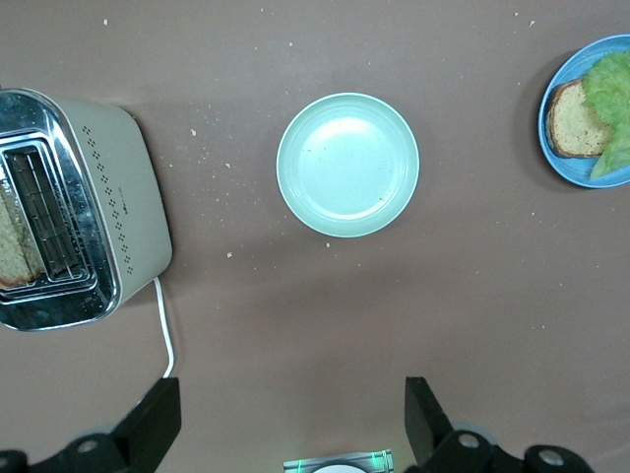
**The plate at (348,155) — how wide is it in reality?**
about 7.8 inches

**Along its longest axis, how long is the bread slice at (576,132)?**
about 4.2 inches

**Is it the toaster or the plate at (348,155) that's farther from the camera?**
the plate

